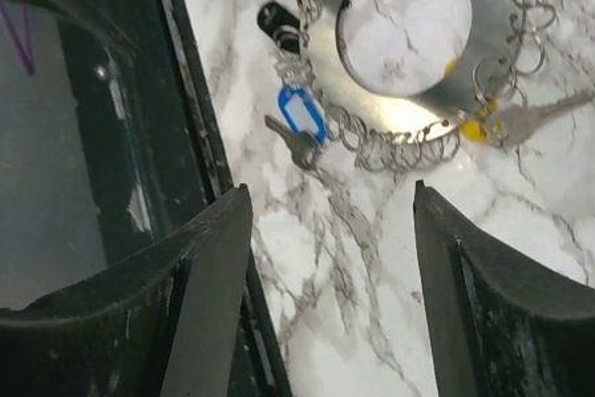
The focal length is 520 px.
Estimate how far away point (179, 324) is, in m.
0.09
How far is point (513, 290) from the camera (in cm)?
7.7
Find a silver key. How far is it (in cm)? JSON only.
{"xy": [513, 124], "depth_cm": 27.2}
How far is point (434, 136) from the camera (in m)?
0.29
